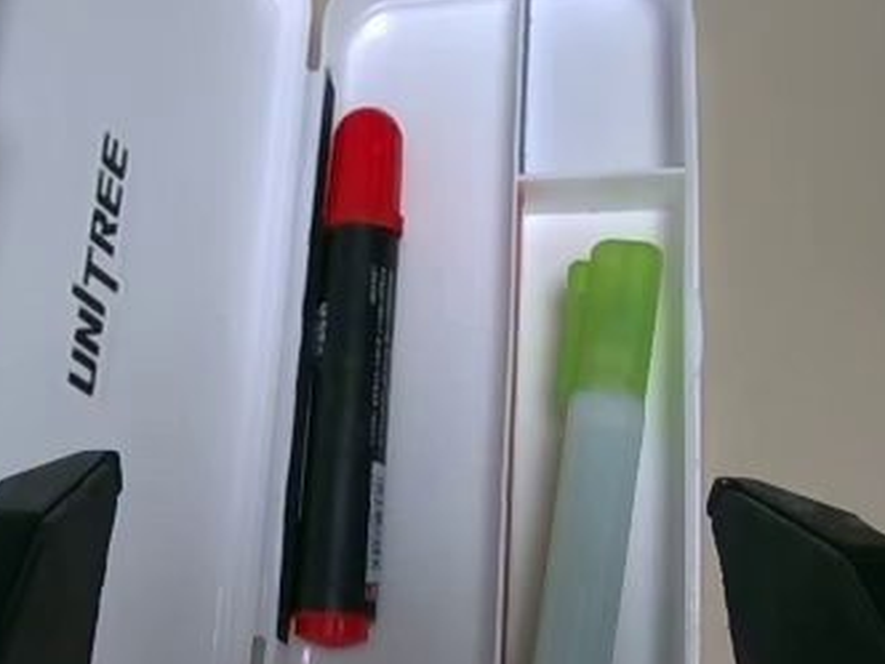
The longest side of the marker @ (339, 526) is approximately 12 cm.
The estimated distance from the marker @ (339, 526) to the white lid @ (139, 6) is 12 cm.
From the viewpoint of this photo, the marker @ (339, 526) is 22 cm away.
